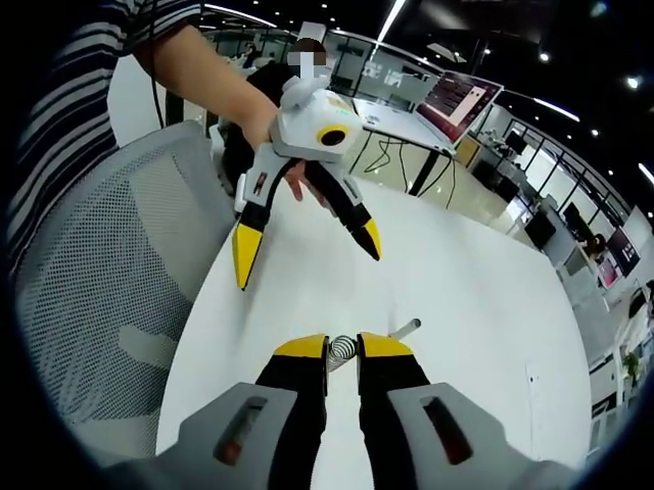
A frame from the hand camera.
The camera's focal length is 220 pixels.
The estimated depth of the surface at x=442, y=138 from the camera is 495 mm.
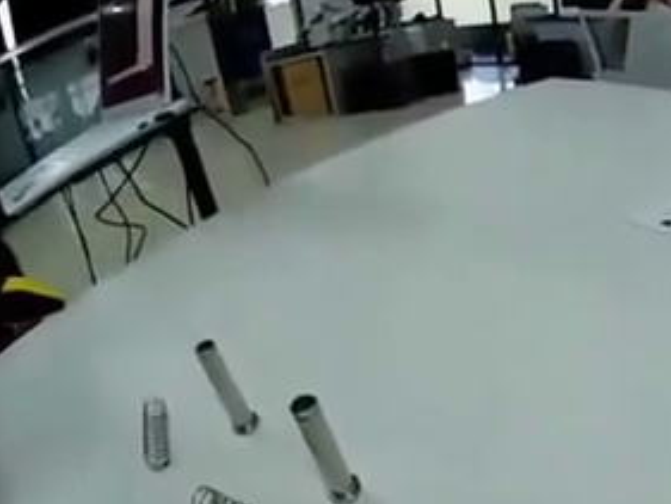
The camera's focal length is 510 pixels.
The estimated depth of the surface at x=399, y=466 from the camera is 223 mm.
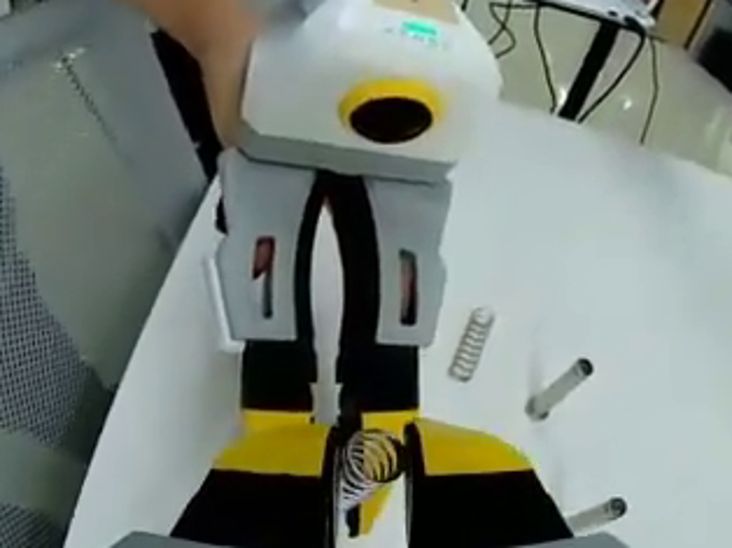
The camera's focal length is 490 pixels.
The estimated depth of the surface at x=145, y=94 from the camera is 293 mm.
